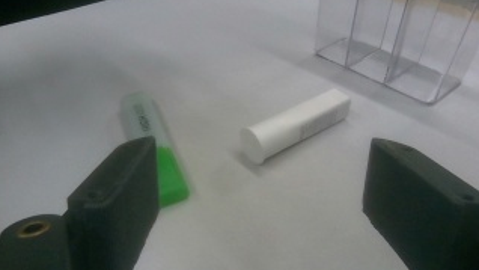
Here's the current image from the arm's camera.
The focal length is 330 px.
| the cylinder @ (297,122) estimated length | 9 cm |
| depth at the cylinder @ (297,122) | 23 cm |
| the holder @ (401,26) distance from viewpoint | 25 cm |
